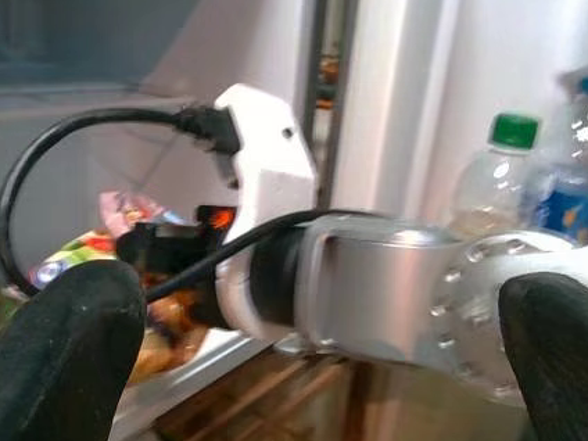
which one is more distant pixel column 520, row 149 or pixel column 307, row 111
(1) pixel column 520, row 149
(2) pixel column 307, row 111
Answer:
(2)
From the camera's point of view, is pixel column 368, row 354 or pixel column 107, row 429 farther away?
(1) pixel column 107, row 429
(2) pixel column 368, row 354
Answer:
(2)
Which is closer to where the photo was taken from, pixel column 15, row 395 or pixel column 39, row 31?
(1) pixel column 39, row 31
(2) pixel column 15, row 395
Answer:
(2)
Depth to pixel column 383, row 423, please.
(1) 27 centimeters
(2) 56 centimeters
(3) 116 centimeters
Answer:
(2)
